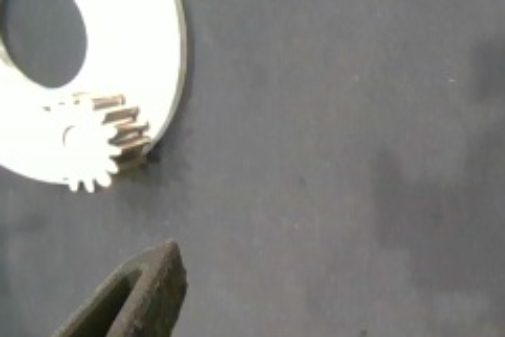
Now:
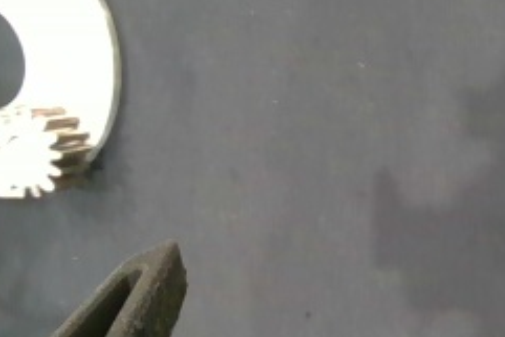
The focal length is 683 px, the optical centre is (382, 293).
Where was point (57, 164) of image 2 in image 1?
[116, 160]
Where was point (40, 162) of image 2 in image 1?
[99, 157]
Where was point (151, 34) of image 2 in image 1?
[225, 24]
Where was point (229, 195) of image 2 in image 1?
[293, 202]
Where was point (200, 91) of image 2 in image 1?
[272, 89]
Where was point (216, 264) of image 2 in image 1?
[272, 272]
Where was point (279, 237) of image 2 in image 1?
[342, 251]
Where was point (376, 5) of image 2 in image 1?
[475, 17]
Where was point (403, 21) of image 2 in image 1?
[503, 38]
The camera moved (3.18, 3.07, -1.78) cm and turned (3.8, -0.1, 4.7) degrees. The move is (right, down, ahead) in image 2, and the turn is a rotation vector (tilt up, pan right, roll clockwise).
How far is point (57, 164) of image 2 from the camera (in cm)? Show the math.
In image 1: (116, 160)
Lens distortion: small
Without the rotation = (116, 160) rotated by (-3.8, 0.1, -4.7) degrees = (112, 228)
Shift in y = 228 - 164 = 64 px
Pixels from centre = 228 - 293 = -65 px
Depth = (focal length * move down - pixels from centre * move ahead) / shift = (683 * 3.07 - (-65) * (-1.78)) / 64 = (2096.81 - 115.7) / 64 = 1981.11 / 64 = 31.0 cm
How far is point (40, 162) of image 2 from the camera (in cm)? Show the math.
In image 1: (99, 157)
Lens distortion: small
Without the rotation = (99, 157) rotated by (-3.8, 0.1, -4.7) degrees = (95, 227)
Shift in y = 227 - 162 = 65 px
Pixels from centre = 227 - 293 = -66 px
Depth = (focal length * move down - pixels from centre * move ahead) / shift = (683 * 3.07 - (-66) * (-1.78)) / 65 = (2096.81 - 117.48) / 65 = 1979.33 / 65 = 30.5 cm
